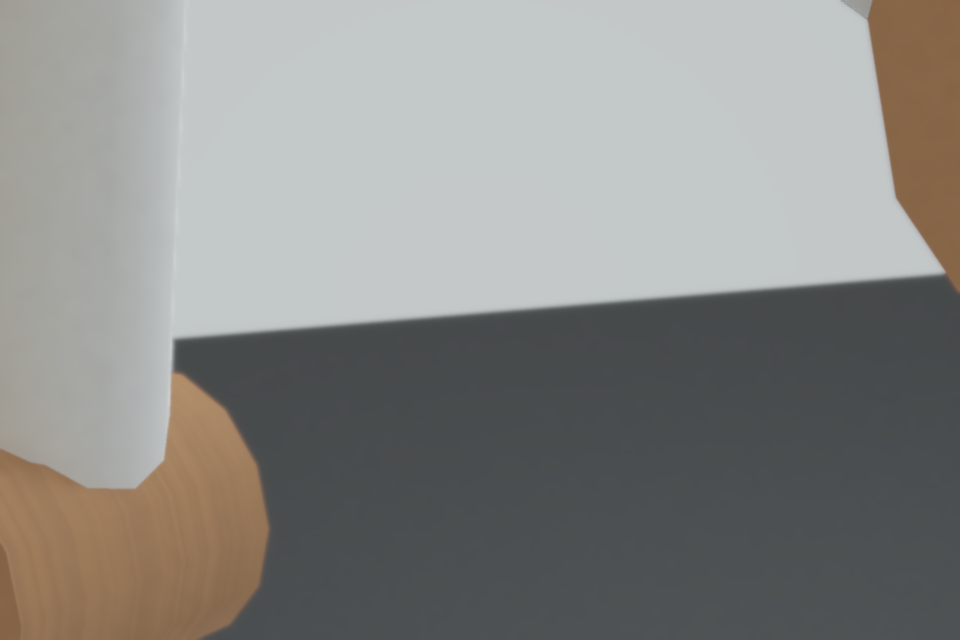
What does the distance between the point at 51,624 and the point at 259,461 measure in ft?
11.089

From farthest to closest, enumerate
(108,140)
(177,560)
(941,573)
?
(941,573)
(177,560)
(108,140)

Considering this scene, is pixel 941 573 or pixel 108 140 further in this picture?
pixel 941 573

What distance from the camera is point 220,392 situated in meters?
4.354

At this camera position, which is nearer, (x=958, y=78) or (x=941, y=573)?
(x=958, y=78)

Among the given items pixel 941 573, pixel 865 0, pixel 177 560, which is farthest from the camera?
pixel 941 573

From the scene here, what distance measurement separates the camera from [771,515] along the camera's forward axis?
11.282 ft

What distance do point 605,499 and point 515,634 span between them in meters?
0.772

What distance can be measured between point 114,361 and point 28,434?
2.8cm

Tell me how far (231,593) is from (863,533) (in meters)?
3.018

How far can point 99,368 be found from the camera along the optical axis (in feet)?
1.362

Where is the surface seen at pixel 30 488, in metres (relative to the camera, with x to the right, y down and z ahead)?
(-0.113, 0.042, 0.409)

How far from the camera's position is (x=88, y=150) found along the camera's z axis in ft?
1.307

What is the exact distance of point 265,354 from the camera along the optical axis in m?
4.791

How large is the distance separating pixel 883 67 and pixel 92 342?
282 mm

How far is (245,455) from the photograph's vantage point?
1.531 feet

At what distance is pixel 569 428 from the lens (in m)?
4.069

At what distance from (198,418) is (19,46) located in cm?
12.2

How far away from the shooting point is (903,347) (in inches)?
198.04

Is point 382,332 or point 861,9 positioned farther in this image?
point 382,332

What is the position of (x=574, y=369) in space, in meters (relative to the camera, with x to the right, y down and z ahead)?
(0.270, 0.142, 4.676)

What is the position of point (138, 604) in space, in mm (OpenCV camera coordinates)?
(-90, 75, 431)

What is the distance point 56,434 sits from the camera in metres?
0.415
